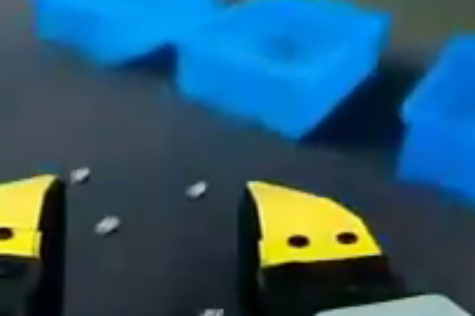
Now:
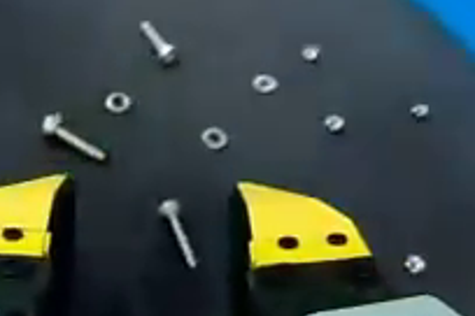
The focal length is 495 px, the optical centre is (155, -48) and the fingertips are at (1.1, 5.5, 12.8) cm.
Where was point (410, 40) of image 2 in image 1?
[182, 134]
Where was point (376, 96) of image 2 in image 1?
[150, 191]
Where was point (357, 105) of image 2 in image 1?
[129, 206]
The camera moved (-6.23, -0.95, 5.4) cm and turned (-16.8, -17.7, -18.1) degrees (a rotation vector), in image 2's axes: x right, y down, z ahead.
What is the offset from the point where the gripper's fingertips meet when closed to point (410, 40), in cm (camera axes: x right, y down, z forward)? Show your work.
Same point in image 1: (182, 134)
Lens distortion: too large to triangulate
Estimated depth ≈ 27.2 cm
Right of the camera ≈ 15.7 cm
Down from the camera ≈ 5.4 cm
Offset = (right, down, depth) - fingertips = (15.7, 5.4, 27.2) - (1.1, 5.5, 12.8) = (14.6, -0.1, 14.4) cm
Between the fingers? no
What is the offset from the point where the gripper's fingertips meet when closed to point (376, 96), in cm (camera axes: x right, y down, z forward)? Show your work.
Same point in image 1: (150, 191)
Lens distortion: too large to triangulate
Estimated depth ≈ 22.3 cm
Right of the camera ≈ 11.1 cm
Down from the camera ≈ 7.2 cm
Offset = (right, down, depth) - fingertips = (11.1, 7.2, 22.3) - (1.1, 5.5, 12.8) = (10.0, 1.7, 9.5) cm
Between the fingers? no
